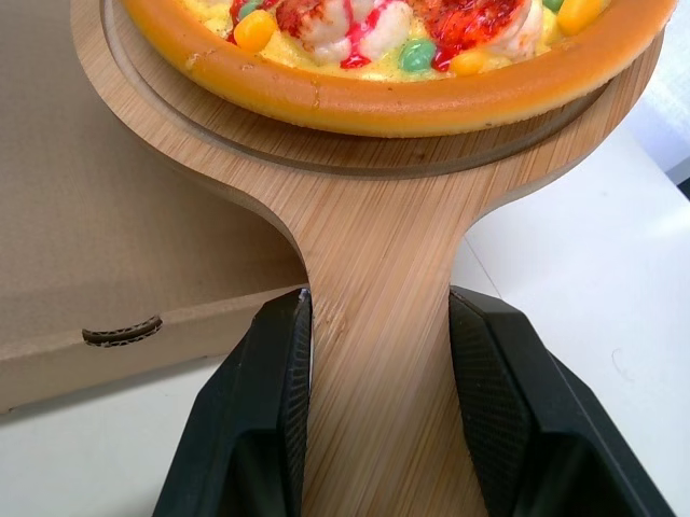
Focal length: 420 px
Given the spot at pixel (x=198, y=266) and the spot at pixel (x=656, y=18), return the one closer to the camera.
the spot at pixel (x=656, y=18)

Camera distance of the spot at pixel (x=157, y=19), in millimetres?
106 mm

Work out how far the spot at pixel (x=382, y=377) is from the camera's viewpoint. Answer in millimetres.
86 mm

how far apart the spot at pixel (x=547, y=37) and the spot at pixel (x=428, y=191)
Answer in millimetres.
51 mm

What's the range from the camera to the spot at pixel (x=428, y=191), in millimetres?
106 mm

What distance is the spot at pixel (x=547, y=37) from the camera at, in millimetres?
108 mm

